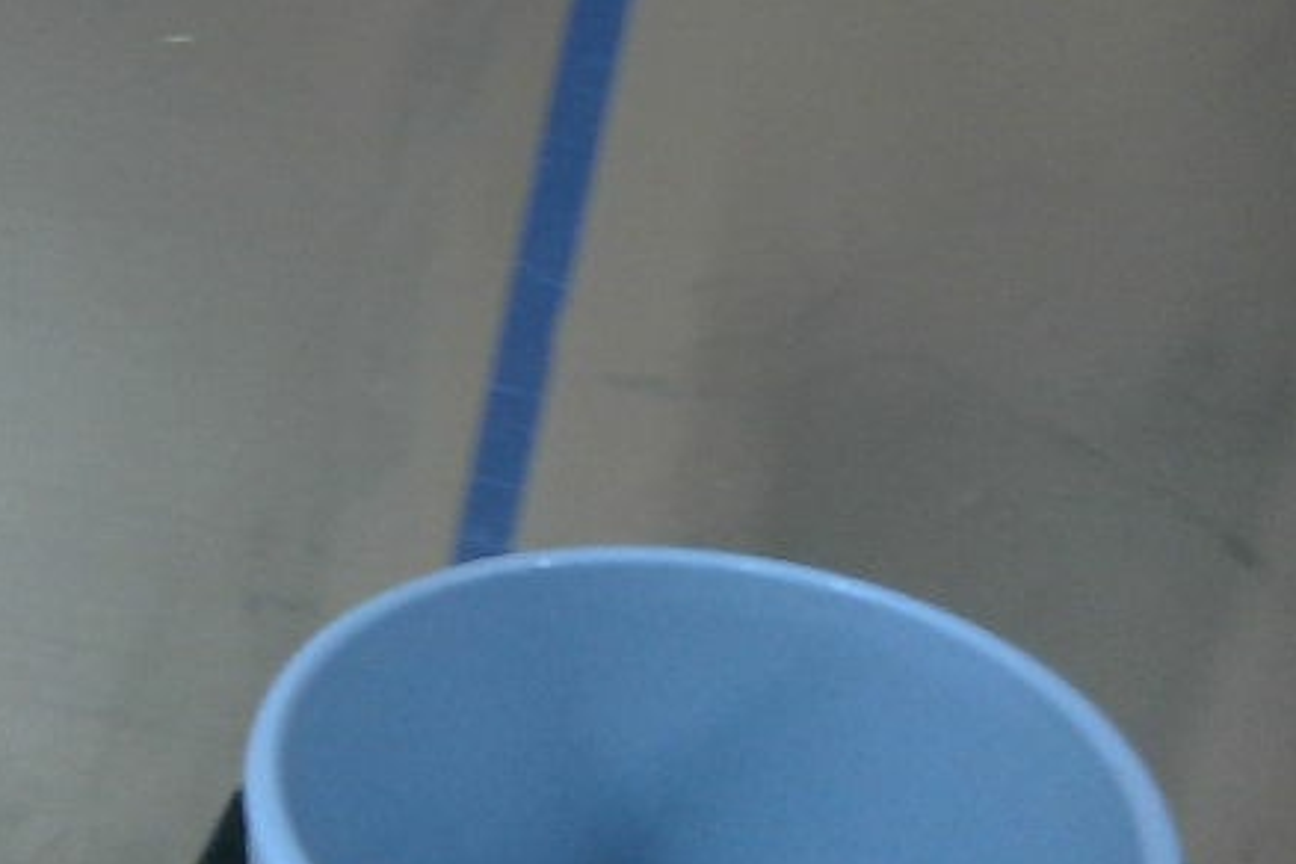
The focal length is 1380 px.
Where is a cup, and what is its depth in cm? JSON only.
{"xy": [599, 791], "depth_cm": 15.6}
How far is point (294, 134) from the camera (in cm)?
22.5
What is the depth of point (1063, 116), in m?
0.23
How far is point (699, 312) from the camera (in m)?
0.23
